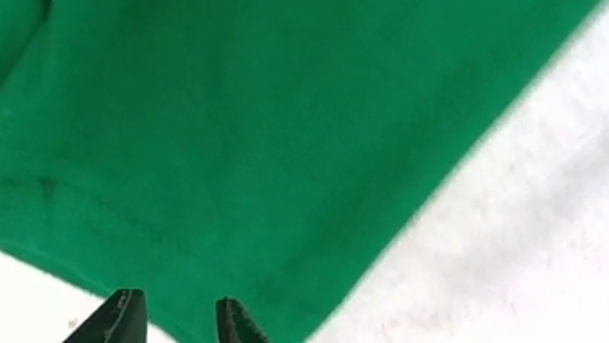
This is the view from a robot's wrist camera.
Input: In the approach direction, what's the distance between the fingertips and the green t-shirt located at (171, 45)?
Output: about 5.2 cm
